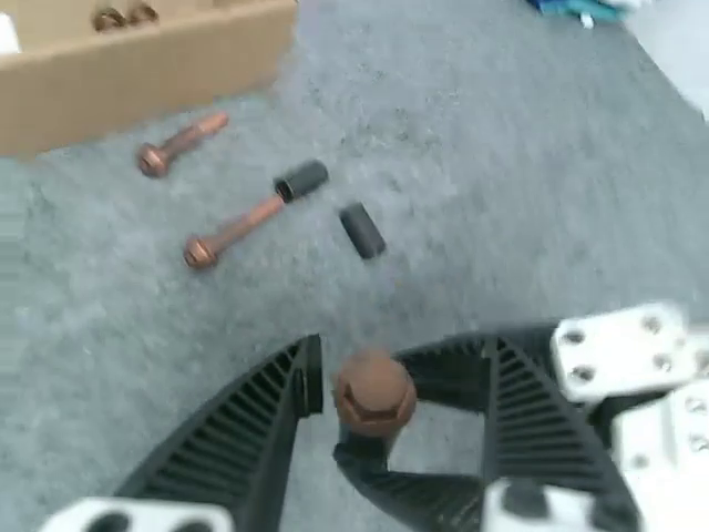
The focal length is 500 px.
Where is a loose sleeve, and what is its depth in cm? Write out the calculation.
Pixel: (362, 232)
Edge pixels: (347, 206), (377, 256)
Size in the image = √((377 - 347)² + (256 - 206)²) = 58 px
Actual size ≈ 3.9 cm
Depth = focal length × actual size / size in the image = 500 × 3.9 / 58 = 33.6 cm
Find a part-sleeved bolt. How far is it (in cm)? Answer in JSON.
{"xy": [238, 227], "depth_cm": 30.1}
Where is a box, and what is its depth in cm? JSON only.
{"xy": [145, 78], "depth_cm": 28.2}
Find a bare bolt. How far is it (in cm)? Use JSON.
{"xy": [183, 143], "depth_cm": 31.3}
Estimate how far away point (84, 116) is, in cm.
27.9
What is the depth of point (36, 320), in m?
0.249
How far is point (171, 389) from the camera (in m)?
0.257
